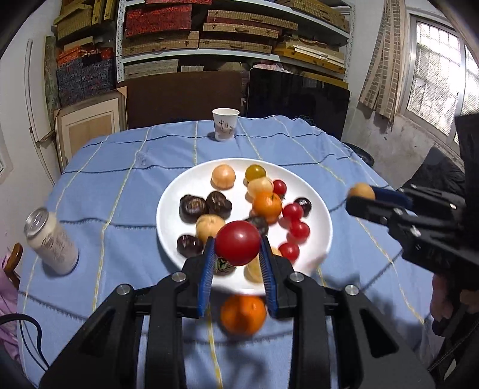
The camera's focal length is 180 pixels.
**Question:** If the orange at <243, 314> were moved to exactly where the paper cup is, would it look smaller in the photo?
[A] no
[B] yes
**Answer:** B

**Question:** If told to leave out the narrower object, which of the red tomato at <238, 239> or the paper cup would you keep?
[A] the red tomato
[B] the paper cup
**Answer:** B

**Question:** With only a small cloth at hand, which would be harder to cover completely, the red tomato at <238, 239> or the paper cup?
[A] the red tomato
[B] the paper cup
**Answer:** B

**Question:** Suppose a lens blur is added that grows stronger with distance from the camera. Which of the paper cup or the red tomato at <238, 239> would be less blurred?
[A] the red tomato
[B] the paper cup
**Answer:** A

